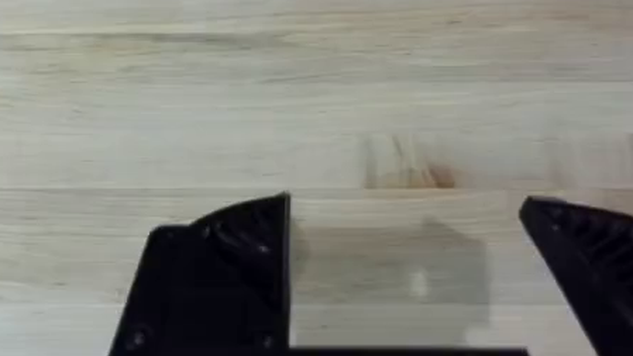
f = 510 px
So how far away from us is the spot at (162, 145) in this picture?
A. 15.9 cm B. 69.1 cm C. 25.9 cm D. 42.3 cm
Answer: D. 42.3 cm
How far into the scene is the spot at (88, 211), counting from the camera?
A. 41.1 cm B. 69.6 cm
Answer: A. 41.1 cm
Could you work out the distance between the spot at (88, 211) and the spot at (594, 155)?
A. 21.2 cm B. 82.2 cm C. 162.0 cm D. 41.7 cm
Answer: D. 41.7 cm
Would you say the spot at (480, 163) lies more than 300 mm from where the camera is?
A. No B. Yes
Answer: B. Yes
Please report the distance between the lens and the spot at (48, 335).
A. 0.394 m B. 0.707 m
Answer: A. 0.394 m
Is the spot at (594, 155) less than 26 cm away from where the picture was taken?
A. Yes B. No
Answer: B. No
